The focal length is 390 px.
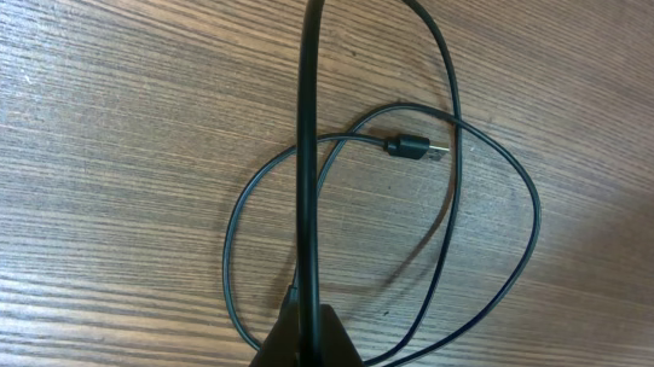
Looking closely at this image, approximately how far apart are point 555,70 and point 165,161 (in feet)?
0.74

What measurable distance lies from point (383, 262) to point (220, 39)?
0.480 ft

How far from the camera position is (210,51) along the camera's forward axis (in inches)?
6.88

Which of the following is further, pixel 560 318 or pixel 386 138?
pixel 560 318

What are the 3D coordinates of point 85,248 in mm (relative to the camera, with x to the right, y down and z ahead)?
(-111, 30, 175)

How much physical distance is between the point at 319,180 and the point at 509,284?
150 millimetres

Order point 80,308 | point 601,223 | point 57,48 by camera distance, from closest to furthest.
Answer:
point 57,48
point 80,308
point 601,223

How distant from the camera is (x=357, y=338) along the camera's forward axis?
0.23 m

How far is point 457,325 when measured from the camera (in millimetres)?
256

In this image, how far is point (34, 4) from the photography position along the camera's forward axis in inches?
5.92

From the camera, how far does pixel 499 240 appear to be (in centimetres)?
25.1

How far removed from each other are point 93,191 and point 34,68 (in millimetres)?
55

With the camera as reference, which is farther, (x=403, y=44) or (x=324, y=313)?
(x=403, y=44)

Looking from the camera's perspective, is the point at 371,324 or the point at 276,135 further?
the point at 371,324

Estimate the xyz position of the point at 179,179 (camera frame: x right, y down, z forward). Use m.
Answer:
(-0.069, -0.002, 0.182)

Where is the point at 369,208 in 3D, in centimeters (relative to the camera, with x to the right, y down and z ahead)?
(2.3, 1.4, 21.7)

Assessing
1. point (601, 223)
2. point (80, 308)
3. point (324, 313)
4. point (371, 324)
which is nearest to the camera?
point (324, 313)

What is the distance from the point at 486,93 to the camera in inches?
8.85

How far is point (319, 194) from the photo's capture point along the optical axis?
206mm

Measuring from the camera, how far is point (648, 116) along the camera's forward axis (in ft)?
0.88

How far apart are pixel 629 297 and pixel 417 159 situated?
0.22 m

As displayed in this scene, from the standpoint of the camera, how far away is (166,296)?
0.629ft

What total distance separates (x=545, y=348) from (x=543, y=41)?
0.697 ft
